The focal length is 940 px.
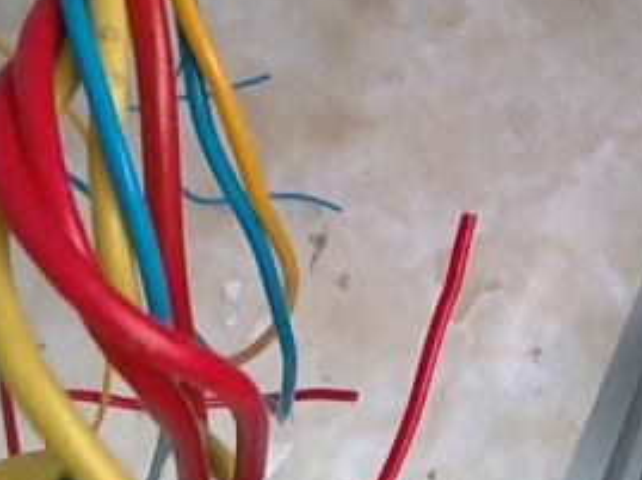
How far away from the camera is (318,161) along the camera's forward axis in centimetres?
36.6

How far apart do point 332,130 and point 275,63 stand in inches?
1.40

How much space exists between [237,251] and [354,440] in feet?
0.253

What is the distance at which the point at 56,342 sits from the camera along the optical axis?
30.2cm

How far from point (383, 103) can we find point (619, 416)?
0.160m

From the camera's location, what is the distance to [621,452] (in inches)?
14.84

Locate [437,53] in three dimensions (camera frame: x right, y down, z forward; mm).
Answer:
(53, -83, 414)

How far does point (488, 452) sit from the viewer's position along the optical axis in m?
0.350

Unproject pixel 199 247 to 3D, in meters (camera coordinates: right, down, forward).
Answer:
(-0.042, 0.002, 0.332)

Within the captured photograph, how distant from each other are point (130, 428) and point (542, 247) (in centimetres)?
19.0

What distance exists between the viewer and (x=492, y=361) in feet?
1.201

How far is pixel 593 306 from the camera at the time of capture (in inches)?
15.67

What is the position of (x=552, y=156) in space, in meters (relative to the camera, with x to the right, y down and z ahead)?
(0.105, -0.038, 0.420)

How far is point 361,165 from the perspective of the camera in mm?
374

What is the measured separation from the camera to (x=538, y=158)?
416 millimetres

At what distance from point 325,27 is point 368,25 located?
0.86 inches

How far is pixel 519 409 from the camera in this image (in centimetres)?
36.3
